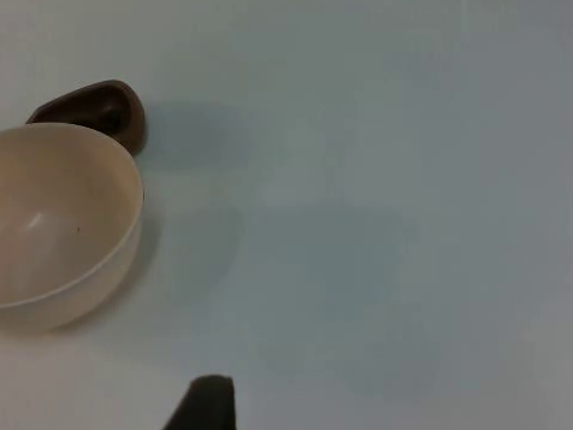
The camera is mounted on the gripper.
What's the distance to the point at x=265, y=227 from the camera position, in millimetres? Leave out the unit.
504
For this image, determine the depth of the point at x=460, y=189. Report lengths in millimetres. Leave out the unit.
518
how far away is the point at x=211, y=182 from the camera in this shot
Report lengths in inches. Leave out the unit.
21.0
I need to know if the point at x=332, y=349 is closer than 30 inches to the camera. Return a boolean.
true
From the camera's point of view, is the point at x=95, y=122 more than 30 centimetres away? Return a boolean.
true
